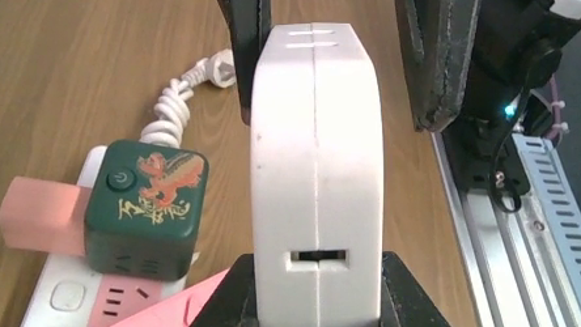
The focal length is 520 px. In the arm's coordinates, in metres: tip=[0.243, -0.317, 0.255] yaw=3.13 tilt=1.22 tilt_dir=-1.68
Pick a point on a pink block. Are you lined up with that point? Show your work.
Pink block: pixel (41, 213)
Going straight down, the gripper lands at: (321, 286)
Offset right in the image ≈ -0.105 m
Offset up in the image ≈ 0.098 m
Image right, in the arm's axes = (cos(yaw), sin(yaw)) = (cos(3.13), sin(3.13)) = (-1.000, 0.012)
Image up, in the arm's axes = (-sin(yaw), cos(yaw)) = (-0.012, -1.000)
Move = offset right × image right + offset up × image up = -0.105 × (-1.000, 0.012) + 0.098 × (-0.012, -1.000) = (0.104, -0.099) m
Goal = tip + move = (0.243, -0.317) + (0.104, -0.099) = (0.347, -0.416) m
Length of the move = √(0.104² + (-0.099)²) = 0.144 m
Lined up (within 0.02 m)? 0.144 ≥ 0.02, so no
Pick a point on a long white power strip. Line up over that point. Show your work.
Long white power strip: pixel (52, 326)
Going straight down, the gripper lands at: (321, 286)
Offset right in the image ≈ -0.091 m
Offset up in the image ≈ 0.058 m (as if seen from straight overhead; perspective puts the point's pixel below the landing spot)
Image right, in the arm's axes = (cos(yaw), sin(yaw)) = (cos(3.13), sin(3.13)) = (-1.000, 0.012)
Image up, in the arm's axes = (-sin(yaw), cos(yaw)) = (-0.012, -1.000)
Move = offset right × image right + offset up × image up = -0.091 × (-1.000, 0.012) + 0.058 × (-0.012, -1.000) = (0.090, -0.059) m
Goal = tip + move = (0.243, -0.317) + (0.090, -0.059) = (0.333, -0.376) m
Length of the move = √(0.090² + (-0.059)²) = 0.108 m
Lined up before moving (within 0.02 m)? 0.108 ≥ 0.02, so no
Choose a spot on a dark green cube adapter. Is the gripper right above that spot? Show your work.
Dark green cube adapter: pixel (145, 200)
Going straight down, the gripper lands at: (321, 286)
Offset right in the image ≈ -0.053 m
Offset up in the image ≈ 0.103 m
Image right, in the arm's axes = (cos(yaw), sin(yaw)) = (cos(3.13), sin(3.13)) = (-1.000, 0.012)
Image up, in the arm's axes = (-sin(yaw), cos(yaw)) = (-0.012, -1.000)
Move = offset right × image right + offset up × image up = -0.053 × (-1.000, 0.012) + 0.103 × (-0.012, -1.000) = (0.052, -0.104) m
Goal = tip + move = (0.243, -0.317) + (0.052, -0.104) = (0.295, -0.421) m
Length of the move = √(0.052² + (-0.104)²) = 0.116 m
Lined up (within 0.02 m)? 0.116 ≥ 0.02, so no
